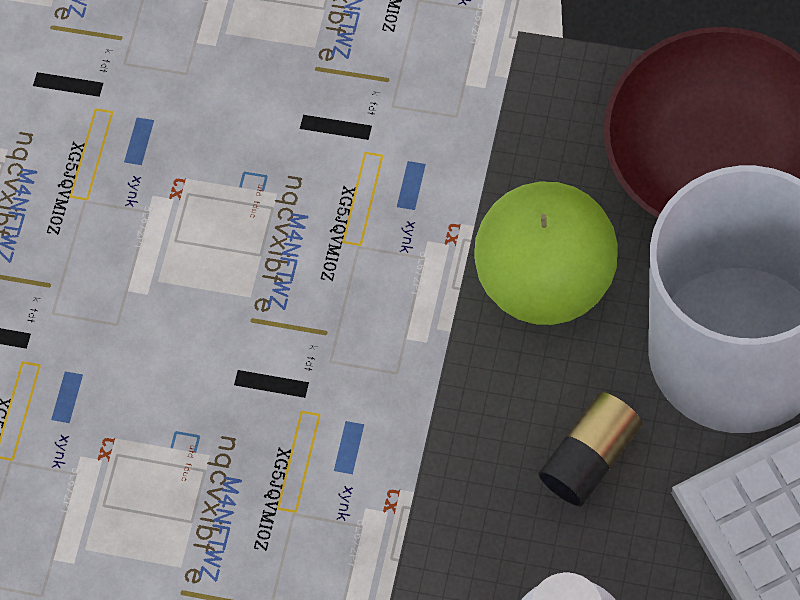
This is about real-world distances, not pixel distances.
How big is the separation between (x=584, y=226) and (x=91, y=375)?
3.697 ft

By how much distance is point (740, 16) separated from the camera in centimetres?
162.1

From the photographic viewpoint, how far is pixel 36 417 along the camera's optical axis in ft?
7.66

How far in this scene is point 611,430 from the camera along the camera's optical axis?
4.192ft

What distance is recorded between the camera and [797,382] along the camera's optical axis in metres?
1.25

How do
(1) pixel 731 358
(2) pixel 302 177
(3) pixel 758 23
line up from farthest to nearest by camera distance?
(2) pixel 302 177, (3) pixel 758 23, (1) pixel 731 358

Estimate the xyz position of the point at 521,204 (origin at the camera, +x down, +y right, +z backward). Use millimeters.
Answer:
(-46, 58, -1288)

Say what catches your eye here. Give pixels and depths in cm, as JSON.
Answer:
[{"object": "battery", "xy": [590, 449], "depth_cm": 127.4}]

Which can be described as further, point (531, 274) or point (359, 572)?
point (359, 572)

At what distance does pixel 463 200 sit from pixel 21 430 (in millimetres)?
436

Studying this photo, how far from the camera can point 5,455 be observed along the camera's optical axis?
7.623ft

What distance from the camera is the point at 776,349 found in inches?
47.41

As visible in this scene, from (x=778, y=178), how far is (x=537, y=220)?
120 millimetres

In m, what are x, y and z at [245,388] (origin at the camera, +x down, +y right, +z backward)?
(0.076, -0.133, -2.331)

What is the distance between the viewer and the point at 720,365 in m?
1.22

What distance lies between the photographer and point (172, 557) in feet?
7.46

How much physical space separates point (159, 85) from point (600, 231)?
122.0 centimetres

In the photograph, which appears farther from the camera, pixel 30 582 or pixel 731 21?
pixel 30 582
